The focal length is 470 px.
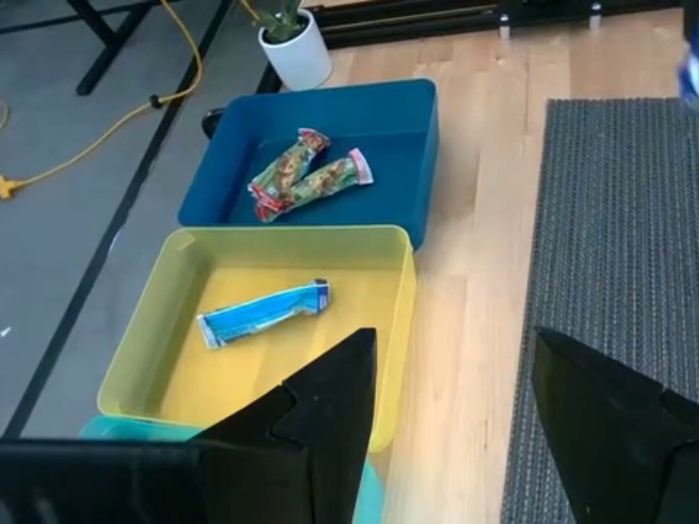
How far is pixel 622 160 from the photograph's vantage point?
0.45 meters

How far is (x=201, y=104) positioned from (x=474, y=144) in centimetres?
208.3

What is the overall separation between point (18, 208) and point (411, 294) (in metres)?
2.50

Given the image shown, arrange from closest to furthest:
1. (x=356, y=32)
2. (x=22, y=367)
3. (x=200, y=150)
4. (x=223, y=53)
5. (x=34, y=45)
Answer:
(x=356, y=32)
(x=22, y=367)
(x=200, y=150)
(x=223, y=53)
(x=34, y=45)

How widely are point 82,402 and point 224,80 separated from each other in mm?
1560

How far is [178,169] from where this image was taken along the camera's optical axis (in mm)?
2118

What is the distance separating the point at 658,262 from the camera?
0.39 metres

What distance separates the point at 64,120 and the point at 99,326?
1424 mm

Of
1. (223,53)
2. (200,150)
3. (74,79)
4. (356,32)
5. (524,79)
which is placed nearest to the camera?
(524,79)

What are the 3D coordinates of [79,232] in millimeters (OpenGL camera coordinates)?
(-1137, 126, -2114)

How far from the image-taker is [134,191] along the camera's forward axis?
6.998 ft

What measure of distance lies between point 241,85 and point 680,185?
219.8cm

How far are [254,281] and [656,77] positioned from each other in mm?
495

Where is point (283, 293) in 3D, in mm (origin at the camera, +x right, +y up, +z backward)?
(-61, -30, -454)

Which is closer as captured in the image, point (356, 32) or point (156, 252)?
point (356, 32)

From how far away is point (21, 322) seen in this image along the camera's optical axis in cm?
193.8

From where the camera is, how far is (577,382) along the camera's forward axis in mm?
77

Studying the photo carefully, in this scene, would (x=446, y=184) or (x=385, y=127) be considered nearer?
(x=446, y=184)

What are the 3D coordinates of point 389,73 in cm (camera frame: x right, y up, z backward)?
(5.5, 25.2, -62.9)

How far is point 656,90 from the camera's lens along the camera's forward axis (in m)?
0.48

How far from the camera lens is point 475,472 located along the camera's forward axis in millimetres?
351

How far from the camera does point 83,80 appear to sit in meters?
2.71

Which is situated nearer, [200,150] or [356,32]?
[356,32]
